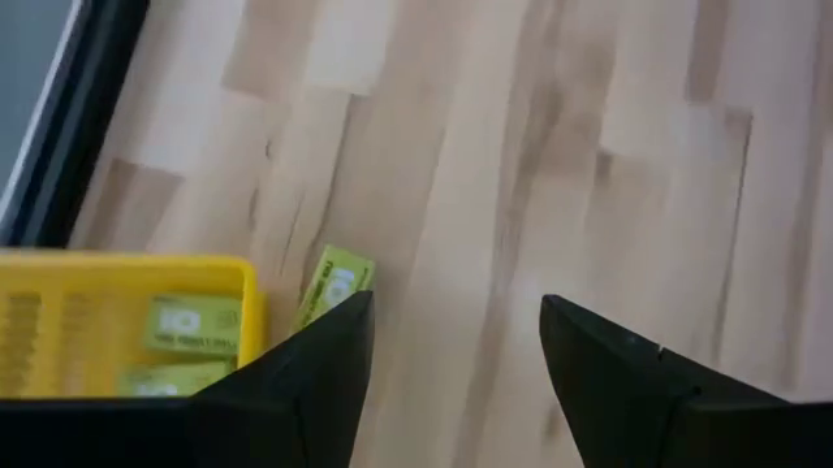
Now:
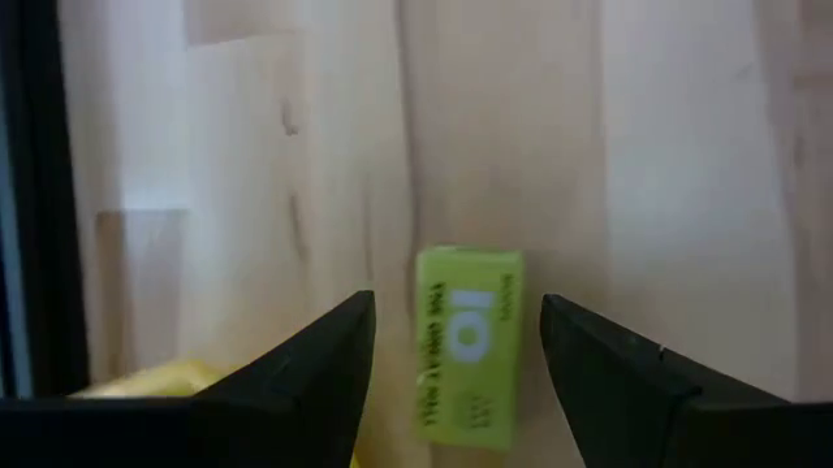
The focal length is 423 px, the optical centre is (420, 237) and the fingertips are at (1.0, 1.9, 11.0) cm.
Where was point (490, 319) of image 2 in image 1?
[350, 286]
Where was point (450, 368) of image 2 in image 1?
[318, 302]
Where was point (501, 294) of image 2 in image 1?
[361, 276]
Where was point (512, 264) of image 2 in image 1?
[370, 264]
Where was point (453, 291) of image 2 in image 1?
[337, 268]
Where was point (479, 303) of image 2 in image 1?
[348, 277]
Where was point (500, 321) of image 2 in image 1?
[355, 289]
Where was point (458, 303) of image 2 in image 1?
[338, 274]
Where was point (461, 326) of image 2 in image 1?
[335, 286]
